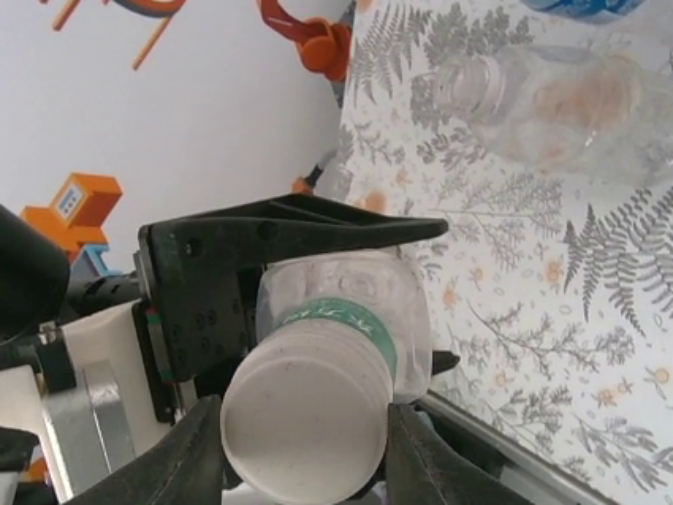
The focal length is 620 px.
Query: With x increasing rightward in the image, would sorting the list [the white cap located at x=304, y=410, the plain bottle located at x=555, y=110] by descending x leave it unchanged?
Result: no
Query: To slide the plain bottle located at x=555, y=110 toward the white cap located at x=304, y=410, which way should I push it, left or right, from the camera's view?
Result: left
